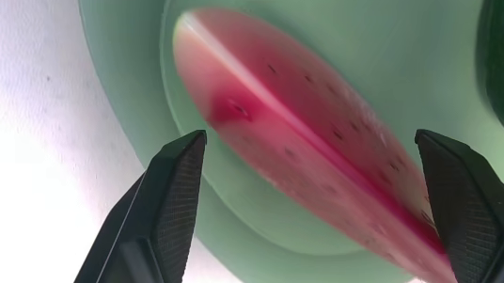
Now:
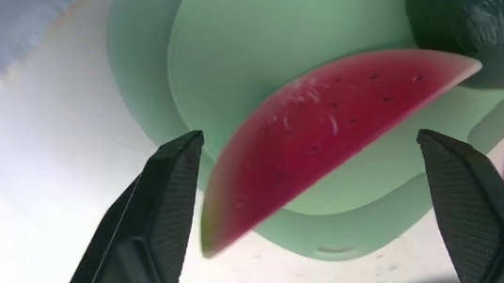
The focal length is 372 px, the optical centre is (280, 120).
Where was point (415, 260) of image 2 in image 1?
out of view
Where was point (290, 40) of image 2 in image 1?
[338, 20]
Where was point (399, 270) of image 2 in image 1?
out of view
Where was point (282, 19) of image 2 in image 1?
out of view
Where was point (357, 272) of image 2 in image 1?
out of view
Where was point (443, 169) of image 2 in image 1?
on the gripper
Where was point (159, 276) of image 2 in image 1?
on the gripper
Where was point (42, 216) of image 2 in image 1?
out of view
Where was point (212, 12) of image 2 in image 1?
out of view
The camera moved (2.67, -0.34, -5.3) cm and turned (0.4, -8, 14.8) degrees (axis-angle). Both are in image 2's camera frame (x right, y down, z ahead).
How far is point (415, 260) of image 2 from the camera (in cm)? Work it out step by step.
Match in image 1: out of view, so can't triangulate
Depth ≈ 23.7 cm
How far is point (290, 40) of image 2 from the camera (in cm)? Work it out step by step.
Match in image 1: (338, 20)
Lens distortion: small
With the camera's turn undone = (338, 20) rotated by (-0.4, 8, -14.8) degrees = (364, 2)
Parallax in x = 364 - 290 = 74 px
Pixels from centre = 364 - 280 = 84 px
Depth = (focal length * move right - pixels from centre * move ahead) / parallax = (372 * 2.67 - 84 * (-5.3)) / 74 = (993.24 - (-445.2)) / 74 = 1438.44 / 74 = 19.4 cm
